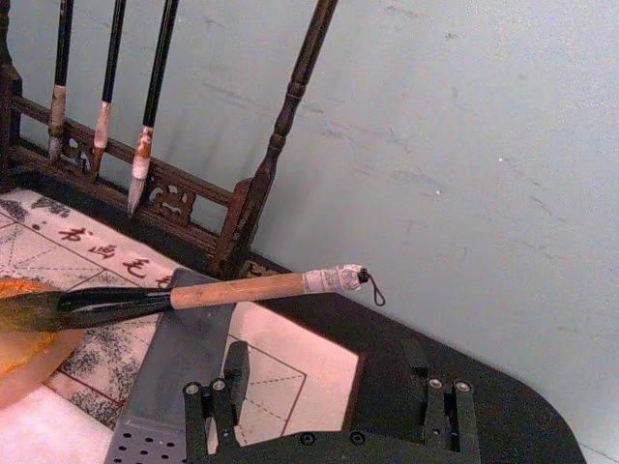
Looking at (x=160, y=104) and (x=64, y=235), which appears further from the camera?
(x=160, y=104)

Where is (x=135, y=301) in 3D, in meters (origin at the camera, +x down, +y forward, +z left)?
(0.042, 0.229, 0.104)

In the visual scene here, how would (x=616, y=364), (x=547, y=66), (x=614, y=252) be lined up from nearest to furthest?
(x=547, y=66) → (x=614, y=252) → (x=616, y=364)

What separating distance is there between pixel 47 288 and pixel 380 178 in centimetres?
31.0

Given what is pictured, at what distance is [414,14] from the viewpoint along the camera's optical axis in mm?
334

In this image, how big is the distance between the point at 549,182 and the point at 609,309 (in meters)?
0.149

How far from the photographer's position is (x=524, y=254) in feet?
1.251

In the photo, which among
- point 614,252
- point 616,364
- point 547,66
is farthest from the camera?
point 616,364

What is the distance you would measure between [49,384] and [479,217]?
1.247ft

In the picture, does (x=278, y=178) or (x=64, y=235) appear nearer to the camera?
(x=64, y=235)

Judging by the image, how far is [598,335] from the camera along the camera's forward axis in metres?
0.391

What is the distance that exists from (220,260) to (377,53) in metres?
0.238

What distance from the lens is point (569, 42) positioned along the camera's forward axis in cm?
31.0

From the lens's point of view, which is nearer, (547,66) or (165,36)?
(165,36)

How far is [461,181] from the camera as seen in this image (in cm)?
37.3

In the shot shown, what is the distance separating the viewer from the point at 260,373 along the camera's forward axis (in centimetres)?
30.2

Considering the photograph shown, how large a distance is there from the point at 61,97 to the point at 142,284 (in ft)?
0.555

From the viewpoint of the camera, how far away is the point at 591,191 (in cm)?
34.5

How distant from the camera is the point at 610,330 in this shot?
1.263 feet

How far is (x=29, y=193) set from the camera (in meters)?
0.393

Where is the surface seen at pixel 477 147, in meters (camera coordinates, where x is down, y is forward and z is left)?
(-0.080, 0.358, -0.161)

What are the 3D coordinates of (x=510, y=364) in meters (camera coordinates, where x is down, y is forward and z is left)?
(0.150, 0.428, -0.230)

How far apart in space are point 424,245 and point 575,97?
0.187 m
